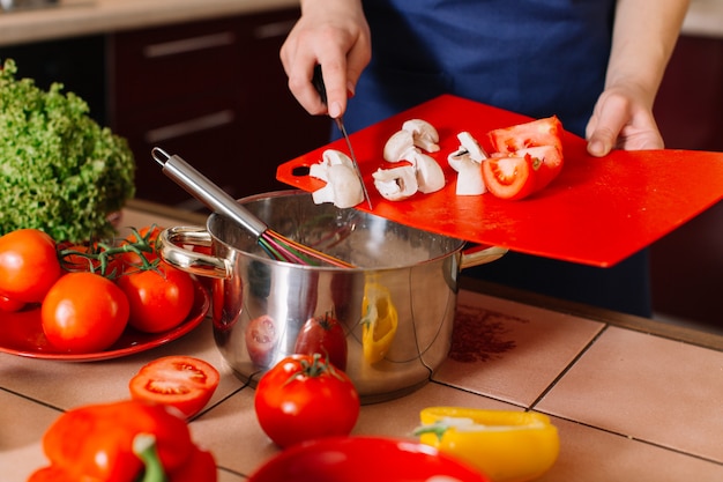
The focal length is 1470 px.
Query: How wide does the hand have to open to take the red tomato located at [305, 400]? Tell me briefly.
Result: My estimate is 0.078 metres.
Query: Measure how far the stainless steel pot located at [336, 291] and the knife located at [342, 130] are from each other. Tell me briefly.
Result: Looks like 0.245 metres.
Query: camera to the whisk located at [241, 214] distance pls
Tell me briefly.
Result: It's about 1.246 metres away.
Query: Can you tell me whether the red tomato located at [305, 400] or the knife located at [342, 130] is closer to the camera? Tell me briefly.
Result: Should be the red tomato.
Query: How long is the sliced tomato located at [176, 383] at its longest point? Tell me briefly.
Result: Estimated 0.070 metres.
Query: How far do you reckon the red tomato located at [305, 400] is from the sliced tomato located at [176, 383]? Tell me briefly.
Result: I get 0.133 metres.
